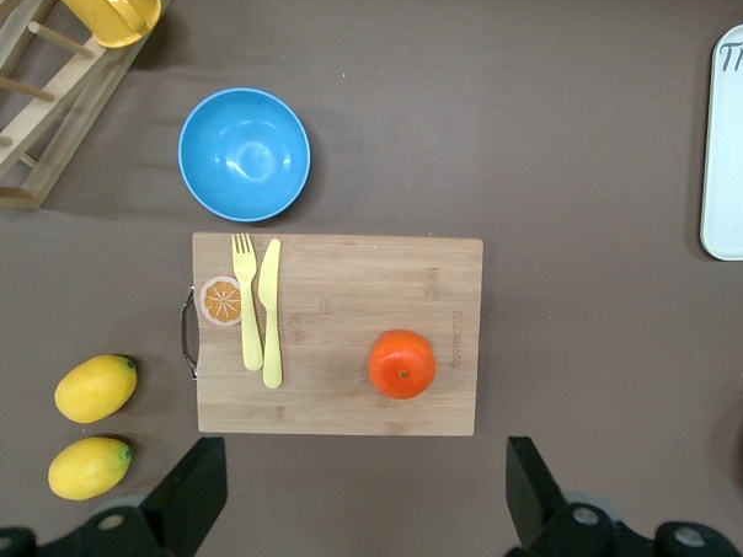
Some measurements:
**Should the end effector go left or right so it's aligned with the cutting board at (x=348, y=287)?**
Left.

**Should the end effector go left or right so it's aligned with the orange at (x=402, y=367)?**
Right.

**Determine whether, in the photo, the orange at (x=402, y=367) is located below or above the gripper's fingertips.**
Above.

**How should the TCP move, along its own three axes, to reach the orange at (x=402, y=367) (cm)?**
Right: 1.5 centimetres, then down: 7.1 centimetres, then forward: 33.0 centimetres.

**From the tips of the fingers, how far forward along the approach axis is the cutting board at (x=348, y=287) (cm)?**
38.1 centimetres.

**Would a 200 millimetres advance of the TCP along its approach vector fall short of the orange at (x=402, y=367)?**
Yes.

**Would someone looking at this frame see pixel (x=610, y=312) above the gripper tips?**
Yes.

